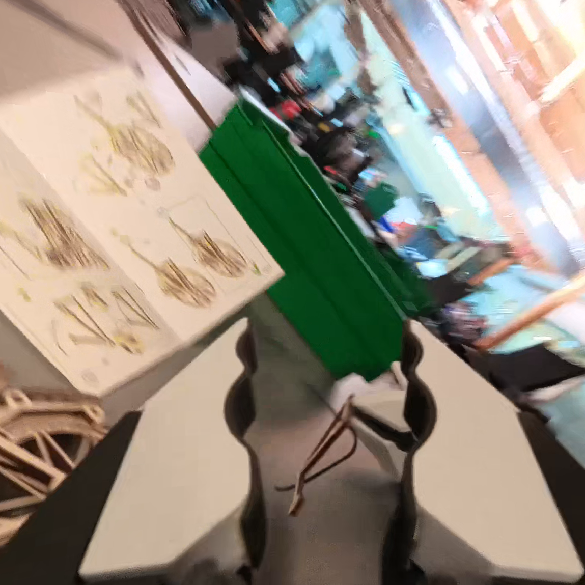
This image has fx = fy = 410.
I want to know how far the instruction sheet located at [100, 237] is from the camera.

27.0 centimetres, roughly.

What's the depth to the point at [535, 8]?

Roughly 511.2 centimetres.

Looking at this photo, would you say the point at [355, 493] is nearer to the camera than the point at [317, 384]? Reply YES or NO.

YES

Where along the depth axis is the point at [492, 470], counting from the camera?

The point at [492, 470] sits about 7.0 centimetres away.

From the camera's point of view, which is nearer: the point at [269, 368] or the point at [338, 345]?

The point at [269, 368].

